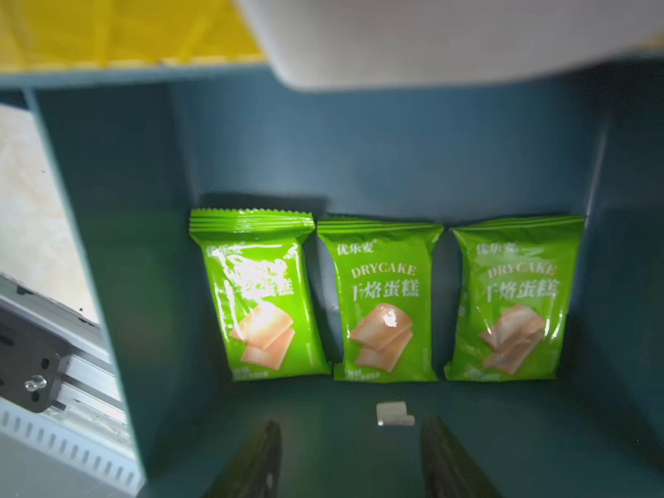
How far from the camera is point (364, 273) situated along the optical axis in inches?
7.00

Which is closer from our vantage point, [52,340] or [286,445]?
[286,445]

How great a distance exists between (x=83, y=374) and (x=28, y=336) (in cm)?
4.9

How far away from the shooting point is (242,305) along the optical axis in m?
0.187

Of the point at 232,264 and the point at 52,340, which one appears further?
the point at 52,340

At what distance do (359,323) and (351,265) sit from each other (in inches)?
1.54

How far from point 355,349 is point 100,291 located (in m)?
0.143

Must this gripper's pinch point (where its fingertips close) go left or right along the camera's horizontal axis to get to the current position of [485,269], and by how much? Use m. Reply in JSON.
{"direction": "right", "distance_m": 0.084}

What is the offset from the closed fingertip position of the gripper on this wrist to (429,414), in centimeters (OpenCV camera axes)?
(5.1, 4.5, 8.0)

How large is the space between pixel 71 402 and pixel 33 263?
0.118 meters

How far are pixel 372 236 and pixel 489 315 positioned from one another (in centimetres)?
9.0

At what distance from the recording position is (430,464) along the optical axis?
7.9 centimetres

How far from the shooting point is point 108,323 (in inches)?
5.32

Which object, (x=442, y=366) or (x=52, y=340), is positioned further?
(x=52, y=340)

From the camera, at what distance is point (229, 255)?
0.588ft

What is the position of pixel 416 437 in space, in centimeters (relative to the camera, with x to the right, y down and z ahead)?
(5.0, 10.3, 15.7)

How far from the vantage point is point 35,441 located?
0.886ft

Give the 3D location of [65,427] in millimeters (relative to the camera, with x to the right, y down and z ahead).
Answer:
(-240, 151, 264)

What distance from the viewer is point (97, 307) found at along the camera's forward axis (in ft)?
0.433

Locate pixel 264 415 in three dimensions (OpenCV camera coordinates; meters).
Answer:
(-0.044, 0.102, 0.182)

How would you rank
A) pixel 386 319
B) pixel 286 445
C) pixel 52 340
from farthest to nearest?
1. pixel 52 340
2. pixel 386 319
3. pixel 286 445

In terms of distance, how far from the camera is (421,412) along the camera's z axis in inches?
6.81

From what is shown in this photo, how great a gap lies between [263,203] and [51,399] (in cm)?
25.3

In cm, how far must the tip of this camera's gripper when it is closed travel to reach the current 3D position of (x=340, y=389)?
11.4

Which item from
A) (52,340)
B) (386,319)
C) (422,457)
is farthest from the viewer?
(52,340)

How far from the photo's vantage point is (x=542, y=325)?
0.562ft

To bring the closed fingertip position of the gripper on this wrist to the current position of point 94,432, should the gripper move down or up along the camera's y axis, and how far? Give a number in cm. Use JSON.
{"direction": "down", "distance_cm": 10.1}
